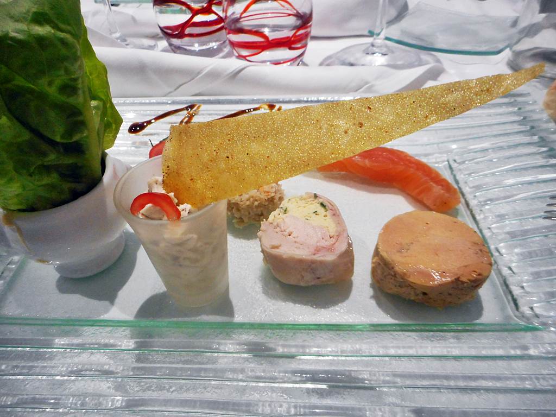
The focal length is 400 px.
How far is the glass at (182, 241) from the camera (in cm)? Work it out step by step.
Opposite edges: (143, 161), (224, 294)
Physical size ~ 6.3 cm
Size in pixels = sqrt((224 - 143)**2 + (294 - 161)**2) = 156 px
Distance from the camera = focal length * physical size / size in pixels = 400 * 6.3 / 156 = 16.2 cm
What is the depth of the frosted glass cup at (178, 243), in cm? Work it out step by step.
Opposite edges: (138, 163), (220, 298)
Physical size ~ 6.5 cm
Size in pixels = sqrt((220 - 138)**2 + (298 - 163)**2) = 158 px
Distance from the camera = focal length * physical size / size in pixels = 400 * 6.5 / 158 = 16.5 cm
